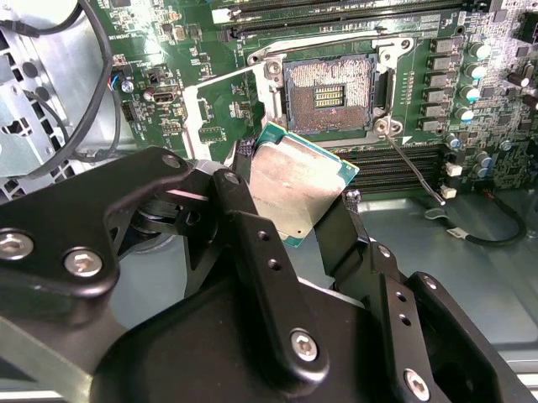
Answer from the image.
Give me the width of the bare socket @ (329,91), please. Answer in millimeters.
56
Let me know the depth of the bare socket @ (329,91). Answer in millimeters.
219
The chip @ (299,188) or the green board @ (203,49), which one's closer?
chip
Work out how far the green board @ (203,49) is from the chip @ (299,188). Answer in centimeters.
12.1
